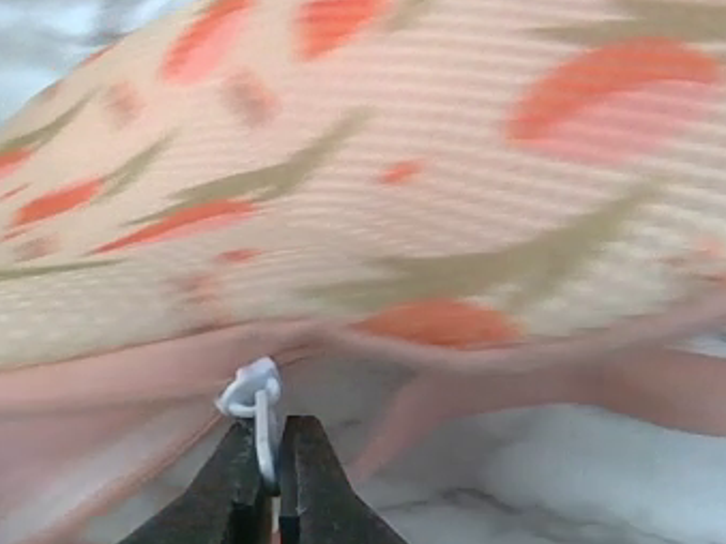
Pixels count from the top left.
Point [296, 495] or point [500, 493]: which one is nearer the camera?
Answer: point [296, 495]
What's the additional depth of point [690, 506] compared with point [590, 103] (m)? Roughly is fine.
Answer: It's 0.07 meters farther away.
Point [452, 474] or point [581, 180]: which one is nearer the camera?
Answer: Point [581, 180], I think.
